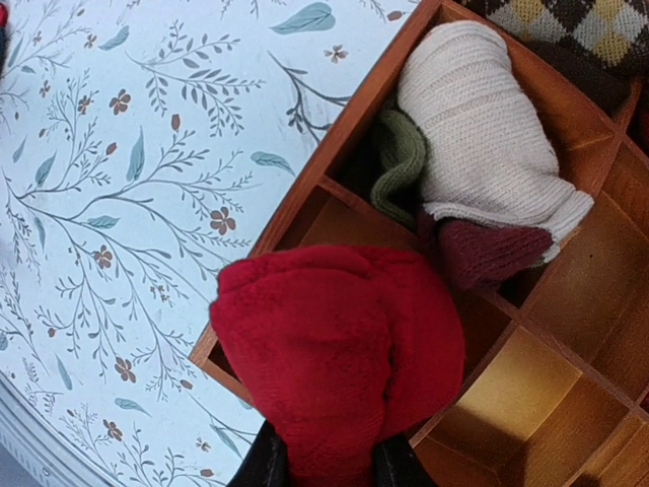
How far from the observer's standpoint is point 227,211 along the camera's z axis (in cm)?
16.8

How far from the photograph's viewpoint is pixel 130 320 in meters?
0.18

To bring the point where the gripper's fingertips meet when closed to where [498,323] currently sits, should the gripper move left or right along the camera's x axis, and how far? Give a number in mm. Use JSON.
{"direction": "right", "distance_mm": 60}

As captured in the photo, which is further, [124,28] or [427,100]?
[124,28]

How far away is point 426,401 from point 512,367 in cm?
10.7

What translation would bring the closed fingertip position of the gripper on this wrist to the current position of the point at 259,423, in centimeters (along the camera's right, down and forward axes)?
(-3.9, 5.1, 8.2)

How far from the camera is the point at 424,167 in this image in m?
0.11

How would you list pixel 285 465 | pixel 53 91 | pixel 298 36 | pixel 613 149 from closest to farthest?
pixel 285 465 → pixel 613 149 → pixel 298 36 → pixel 53 91

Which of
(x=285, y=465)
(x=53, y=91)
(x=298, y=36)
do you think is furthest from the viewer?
(x=53, y=91)

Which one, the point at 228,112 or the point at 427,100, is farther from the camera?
the point at 228,112

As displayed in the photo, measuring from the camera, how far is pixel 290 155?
0.16m

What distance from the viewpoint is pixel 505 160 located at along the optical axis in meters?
0.10

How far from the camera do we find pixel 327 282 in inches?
2.84

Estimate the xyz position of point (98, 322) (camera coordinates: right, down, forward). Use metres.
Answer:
(-0.147, 0.053, 0.187)

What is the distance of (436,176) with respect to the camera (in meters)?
0.11

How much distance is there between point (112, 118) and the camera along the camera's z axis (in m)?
0.18

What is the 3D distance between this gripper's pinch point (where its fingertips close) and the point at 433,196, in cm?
7.8

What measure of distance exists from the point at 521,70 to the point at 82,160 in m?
0.24

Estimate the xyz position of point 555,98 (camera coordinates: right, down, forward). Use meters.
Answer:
(0.090, -0.056, 0.107)

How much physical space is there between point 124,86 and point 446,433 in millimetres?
273

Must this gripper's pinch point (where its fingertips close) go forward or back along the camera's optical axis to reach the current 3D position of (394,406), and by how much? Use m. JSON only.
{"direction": "back", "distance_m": 0.021}

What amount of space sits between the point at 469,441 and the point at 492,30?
0.19 m

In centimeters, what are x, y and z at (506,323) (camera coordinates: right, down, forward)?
(6.3, 2.9, 10.7)

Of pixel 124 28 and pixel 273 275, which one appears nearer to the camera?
pixel 273 275

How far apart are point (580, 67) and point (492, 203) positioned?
71 mm

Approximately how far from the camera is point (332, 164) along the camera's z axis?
116 mm

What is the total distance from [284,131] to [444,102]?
85 millimetres
